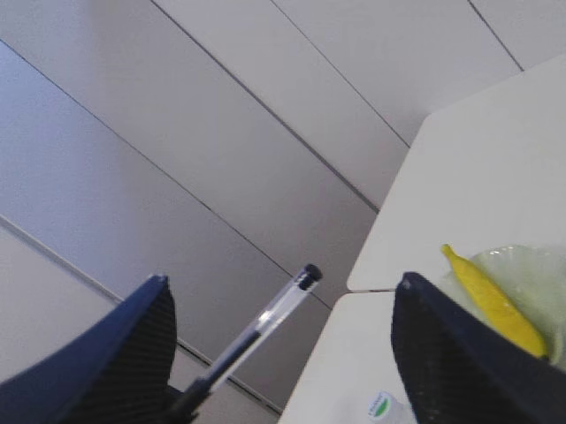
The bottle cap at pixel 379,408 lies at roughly 44.4 cm from the camera.
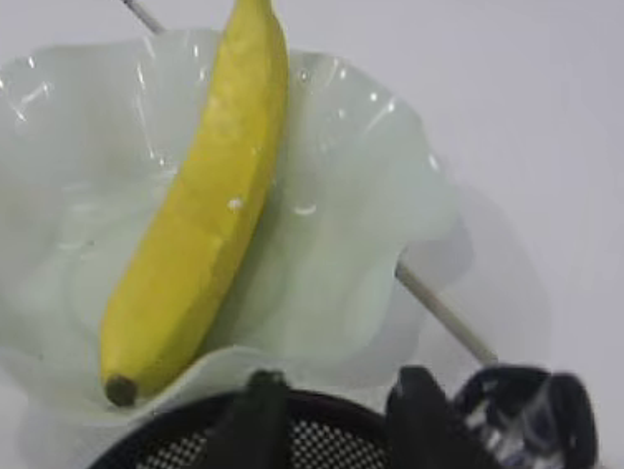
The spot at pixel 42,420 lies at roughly 29.9 cm from the camera.
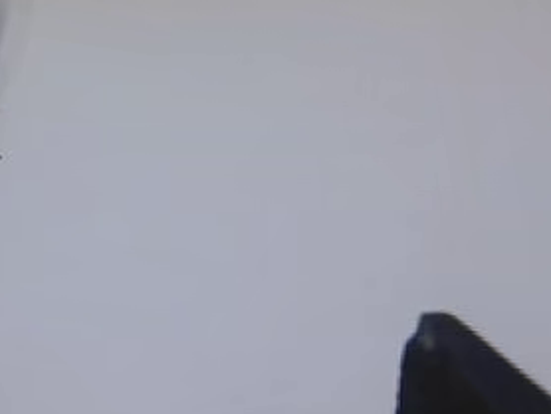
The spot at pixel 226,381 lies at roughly 35.4 cm from the camera.
